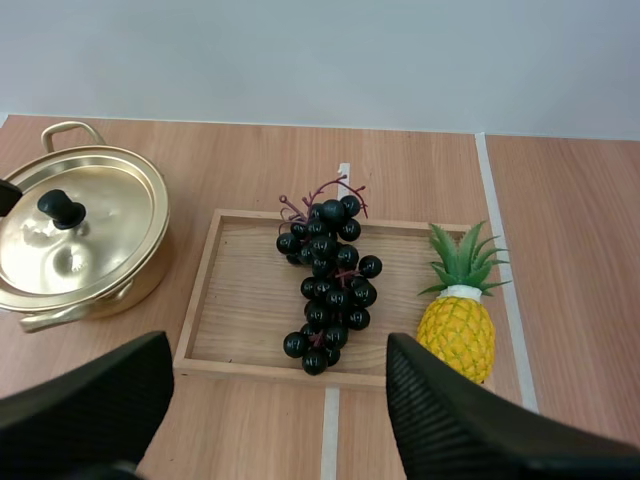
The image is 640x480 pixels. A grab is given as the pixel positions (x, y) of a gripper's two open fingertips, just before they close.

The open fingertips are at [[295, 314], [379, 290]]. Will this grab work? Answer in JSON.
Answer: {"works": true}

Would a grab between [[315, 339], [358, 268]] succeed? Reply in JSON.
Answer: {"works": false, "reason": "slips"}

